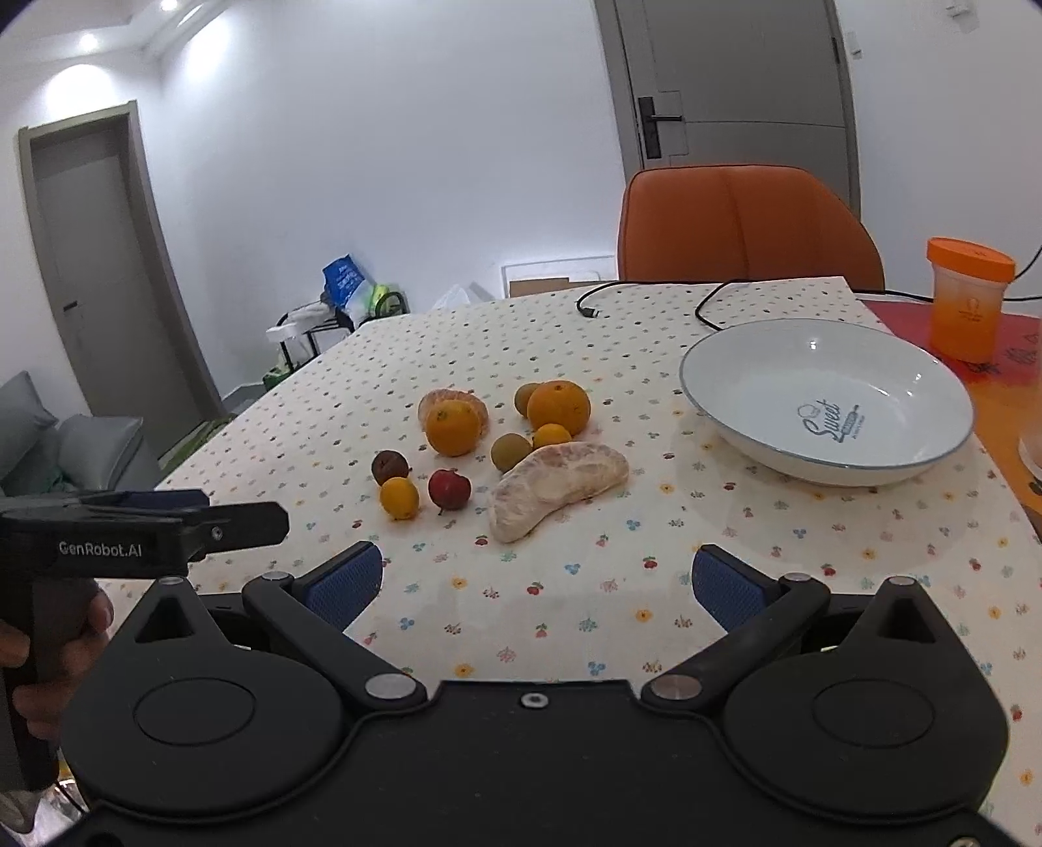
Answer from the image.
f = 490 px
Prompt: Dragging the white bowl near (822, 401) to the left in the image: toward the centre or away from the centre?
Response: toward the centre

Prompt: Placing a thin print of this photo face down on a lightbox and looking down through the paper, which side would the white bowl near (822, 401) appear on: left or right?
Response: left

